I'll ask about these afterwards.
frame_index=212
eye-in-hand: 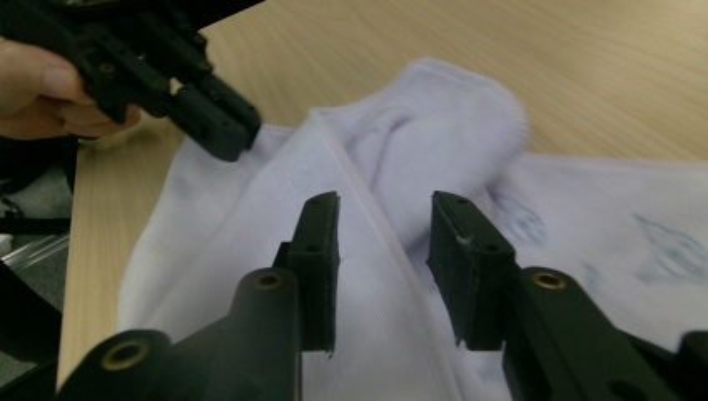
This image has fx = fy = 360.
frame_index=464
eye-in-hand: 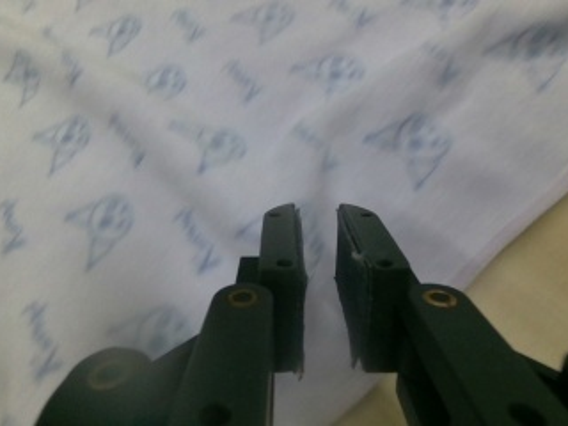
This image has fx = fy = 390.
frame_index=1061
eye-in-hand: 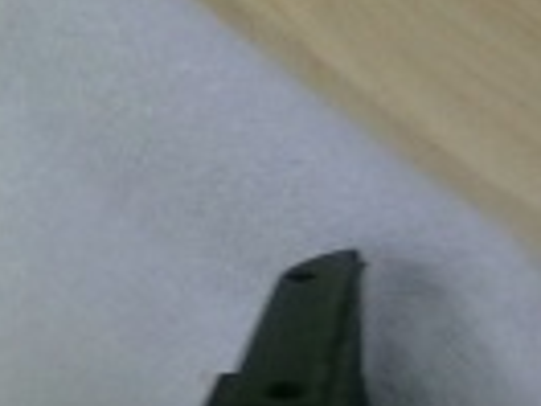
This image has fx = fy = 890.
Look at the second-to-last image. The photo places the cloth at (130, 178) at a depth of 156 mm.
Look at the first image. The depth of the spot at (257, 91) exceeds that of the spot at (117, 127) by 45 mm.
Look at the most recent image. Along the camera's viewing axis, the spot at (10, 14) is 172 mm out.
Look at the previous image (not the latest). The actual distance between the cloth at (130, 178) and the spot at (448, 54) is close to 133 mm.
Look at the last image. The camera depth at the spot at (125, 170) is 140 mm.
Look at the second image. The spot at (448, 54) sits 144 mm from the camera.
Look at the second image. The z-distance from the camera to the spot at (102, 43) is 199 mm.
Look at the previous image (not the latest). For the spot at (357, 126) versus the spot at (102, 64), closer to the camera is the spot at (357, 126).
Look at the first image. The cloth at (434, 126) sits 196 mm from the camera.
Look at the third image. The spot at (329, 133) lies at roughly 122 mm from the camera.
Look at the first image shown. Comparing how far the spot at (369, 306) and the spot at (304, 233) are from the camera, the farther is the spot at (369, 306).
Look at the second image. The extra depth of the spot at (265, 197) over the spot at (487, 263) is 25 mm.
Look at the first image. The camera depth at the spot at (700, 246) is 146 mm.
